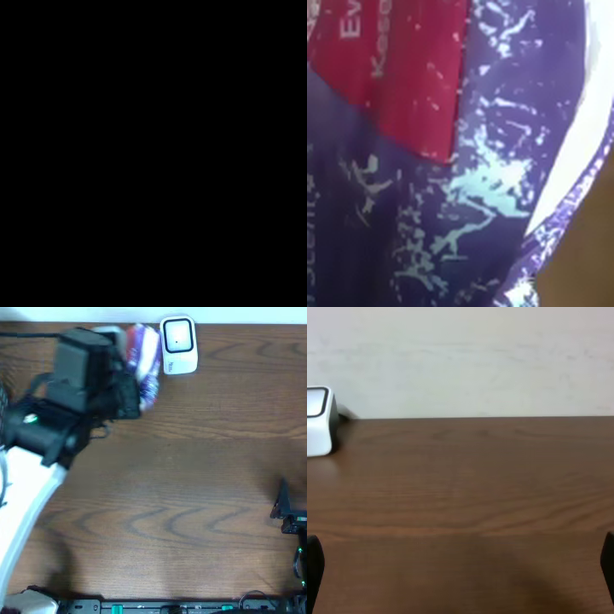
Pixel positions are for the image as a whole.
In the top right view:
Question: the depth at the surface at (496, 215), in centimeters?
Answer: That's 7.1 cm.

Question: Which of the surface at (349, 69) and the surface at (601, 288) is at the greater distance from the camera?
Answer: My answer is the surface at (601, 288).

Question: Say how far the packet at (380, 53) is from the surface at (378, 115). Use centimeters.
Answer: approx 0.7 cm

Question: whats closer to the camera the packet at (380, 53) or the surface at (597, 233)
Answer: The packet at (380, 53), by the look of it.

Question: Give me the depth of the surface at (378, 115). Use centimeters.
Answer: It's 6.9 cm away.

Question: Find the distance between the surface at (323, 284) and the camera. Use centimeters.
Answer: It's 7.2 cm away.

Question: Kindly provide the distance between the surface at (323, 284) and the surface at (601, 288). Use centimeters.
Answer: About 45.8 cm, straight-line.

